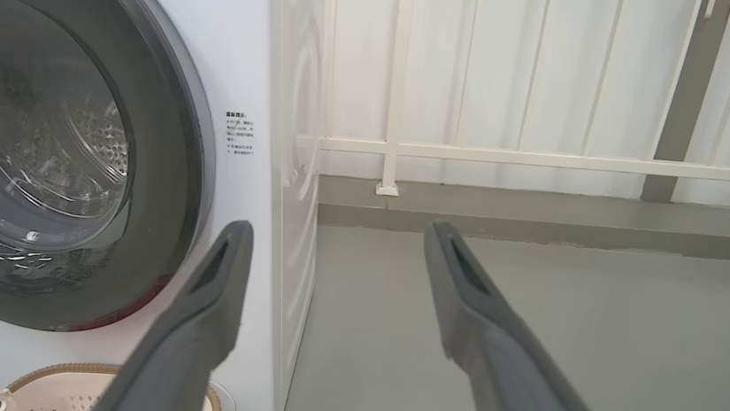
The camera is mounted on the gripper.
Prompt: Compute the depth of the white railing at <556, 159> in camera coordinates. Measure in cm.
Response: It's about 142.4 cm away.

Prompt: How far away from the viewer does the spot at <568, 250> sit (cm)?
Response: 134.2 cm or so.

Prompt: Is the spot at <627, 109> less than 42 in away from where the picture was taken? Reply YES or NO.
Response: NO

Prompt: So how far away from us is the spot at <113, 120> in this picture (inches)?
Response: About 19.1 in from the camera.

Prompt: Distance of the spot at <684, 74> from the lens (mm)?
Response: It's 1456 mm away.

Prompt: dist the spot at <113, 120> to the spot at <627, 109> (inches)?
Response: It's about 63.1 in.

